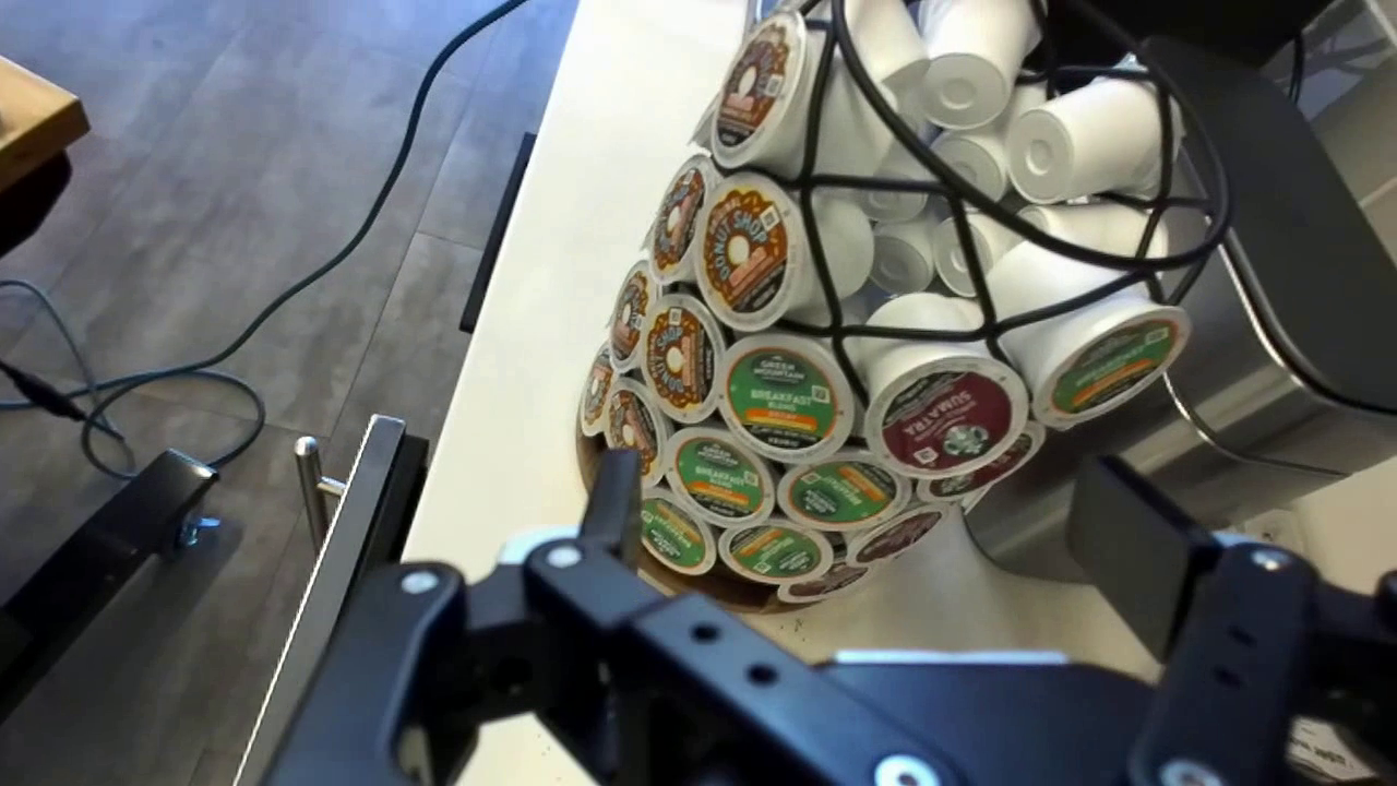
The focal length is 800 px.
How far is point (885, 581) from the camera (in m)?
0.460
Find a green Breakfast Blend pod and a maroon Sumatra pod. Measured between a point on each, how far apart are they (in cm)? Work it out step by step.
Green Breakfast Blend pod: pixel (787, 399), depth ≈ 27.5 cm
Maroon Sumatra pod: pixel (948, 425), depth ≈ 25.1 cm
Difference in the image plane ≈ 4.9 cm
Depth difference = 27.5 − 25.1 = 2.4 cm
Total distance = √(difference in the image plane² + depth difference²) = √(4.9² + 2.4²) = 5.5 cm
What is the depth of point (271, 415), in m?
1.262
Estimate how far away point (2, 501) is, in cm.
107.7
